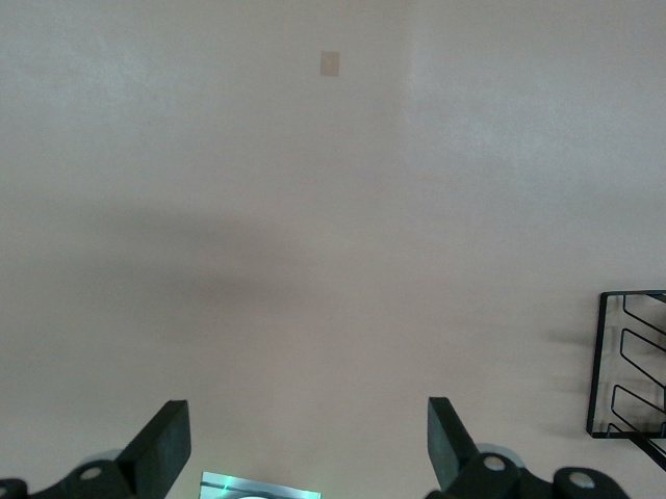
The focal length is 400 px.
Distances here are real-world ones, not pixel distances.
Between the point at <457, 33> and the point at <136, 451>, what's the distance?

548 millimeters

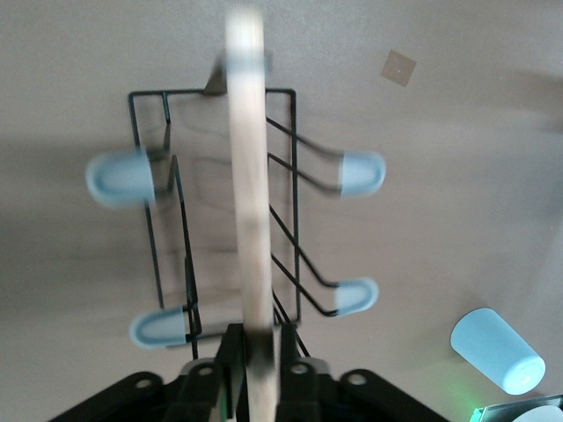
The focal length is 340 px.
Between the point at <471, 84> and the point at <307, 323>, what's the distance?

300 millimeters

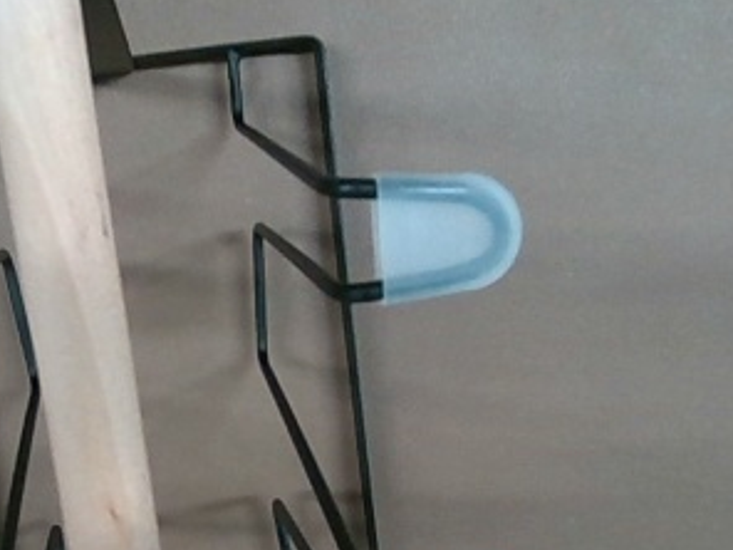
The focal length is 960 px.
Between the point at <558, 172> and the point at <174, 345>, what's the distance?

131 millimeters

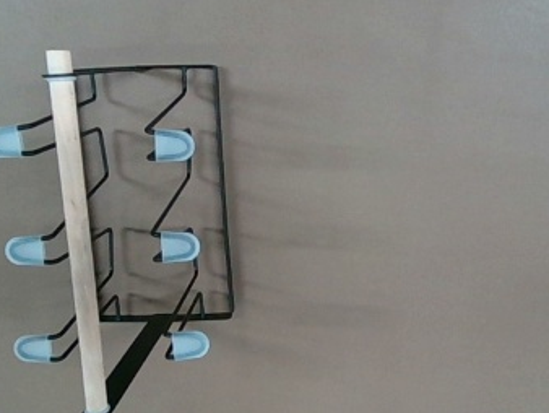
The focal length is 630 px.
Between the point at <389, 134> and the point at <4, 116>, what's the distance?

334 millimeters

